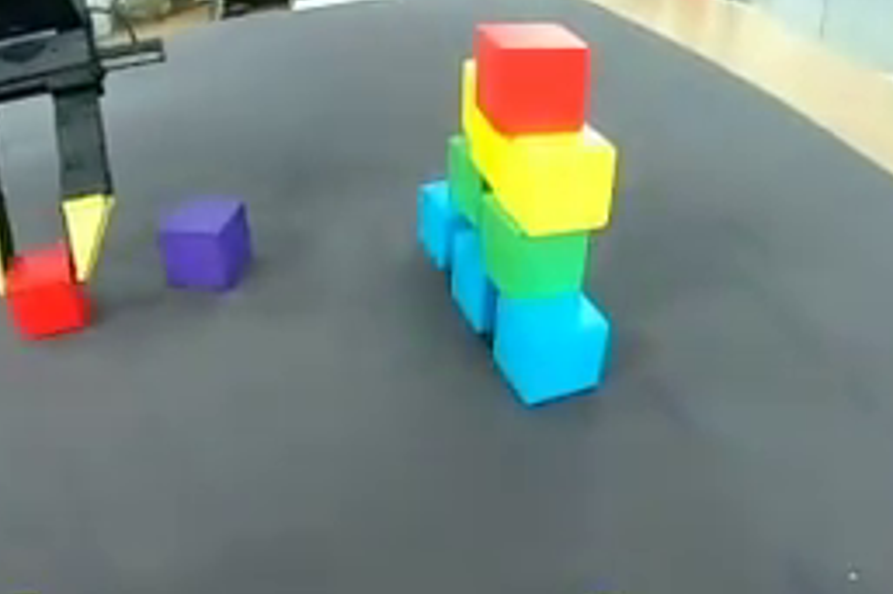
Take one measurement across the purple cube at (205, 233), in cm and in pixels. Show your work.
Real span: about 3.9 cm
Opposite edges: (205, 199), (205, 286)
Span in the image = 286 - 199 = 87 px
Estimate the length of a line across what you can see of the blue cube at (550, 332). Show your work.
Real span: about 3.6 cm
Opposite edges: (547, 296), (558, 396)
Span in the image = sqrt((558 - 547)^2 + (396 - 296)^2) = 101 px
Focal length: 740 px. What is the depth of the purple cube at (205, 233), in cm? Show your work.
Distance from the camera = focal length * real span / span in the image = 740 * 3.9 / 87 = 33.2 cm
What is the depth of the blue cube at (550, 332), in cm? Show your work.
Distance from the camera = focal length * real span / span in the image = 740 * 3.6 / 101 = 26.4 cm
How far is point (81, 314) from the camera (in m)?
0.31
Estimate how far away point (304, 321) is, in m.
0.30
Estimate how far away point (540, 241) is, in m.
0.23
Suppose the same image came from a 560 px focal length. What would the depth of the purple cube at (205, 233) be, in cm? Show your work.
Distance from the camera = focal length * real span / span in the image = 560 * 3.9 / 87 = 25.1 cm
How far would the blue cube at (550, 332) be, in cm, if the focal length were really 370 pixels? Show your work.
Distance from the camera = focal length * real span / span in the image = 370 * 3.6 / 101 = 13.2 cm
